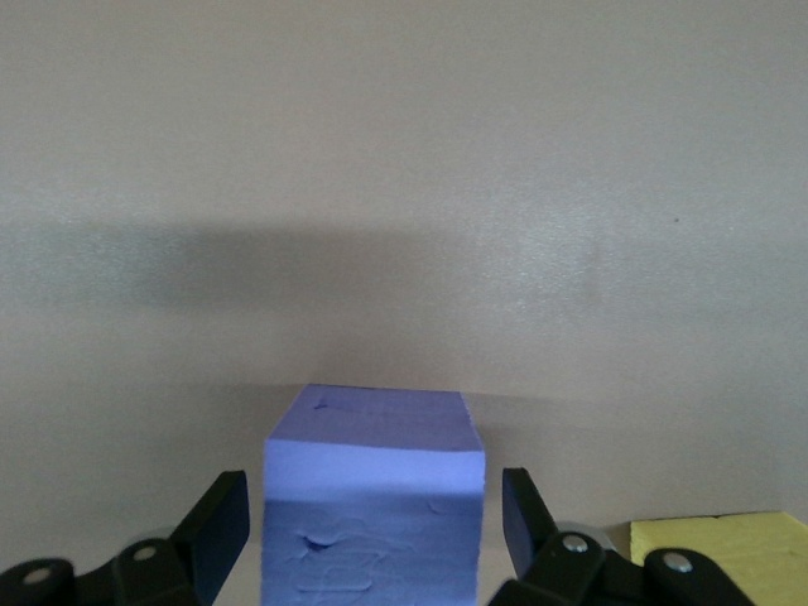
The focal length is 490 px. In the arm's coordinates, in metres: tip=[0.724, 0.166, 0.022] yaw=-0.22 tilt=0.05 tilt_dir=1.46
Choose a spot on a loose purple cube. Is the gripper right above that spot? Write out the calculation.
Loose purple cube: at (375, 436)
Where the gripper would land: (374, 482)
Offset right in the picture: about 0.003 m
Offset up in the picture: about 0.025 m
Picture right, in the arm's axes = (cos(yaw), sin(yaw)) = (cos(-0.22), sin(-0.22)) = (0.976, -0.218)
Picture up, in the arm's axes = (-sin(yaw), cos(yaw)) = (0.218, 0.976)
Move = offset right * picture right + offset up * picture up = 0.003 * (0.976, -0.218) + 0.025 * (0.218, 0.976) = (0.008, 0.024) m
Target = tip + move = (0.724, 0.166) + (0.008, 0.024) = (0.732, 0.190) m
Length of the move = sqrt(0.008^2 + 0.024^2) = 0.025 m
Lined up (within 0.02 m)? 0.025 >= 0.02, so no
